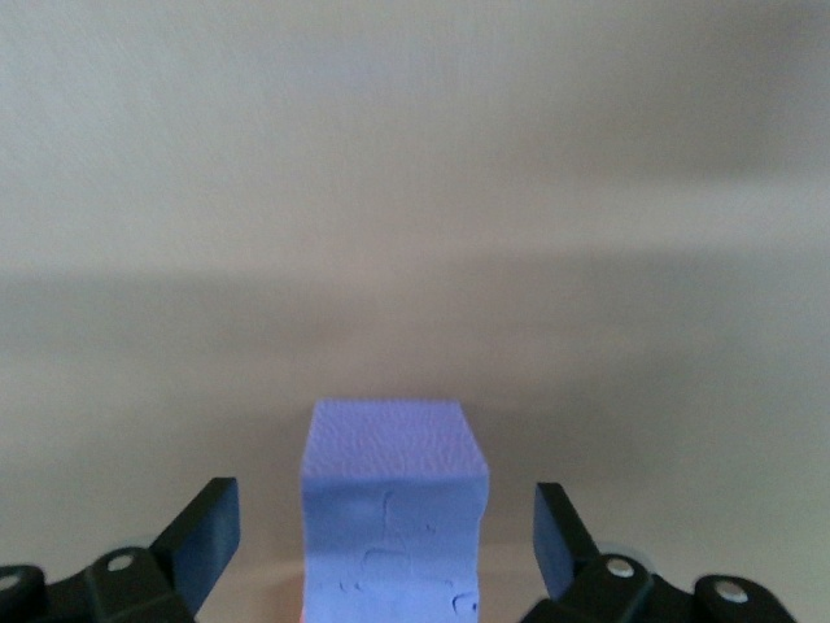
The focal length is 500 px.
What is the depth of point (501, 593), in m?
0.23
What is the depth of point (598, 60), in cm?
17.8
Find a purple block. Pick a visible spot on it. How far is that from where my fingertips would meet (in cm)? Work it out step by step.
Where the fingertips would meet: at (387, 507), depth ≈ 16.4 cm
Purple block: at (396, 474), depth ≈ 14.5 cm
Forward = object depth - fingertip depth = 14.5 - 16.4 = -1.9 cm
Right of the fingertips ≈ 0.4 cm
Down from the fingertips ≈ -1.7 cm
Straight-line distance = sqrt(forward^2 + right^2 + down^2) = sqrt((-1.9)^2 + 0.4^2 + (-1.7)^2) = 2.6 cm
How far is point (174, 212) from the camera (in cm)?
17.9
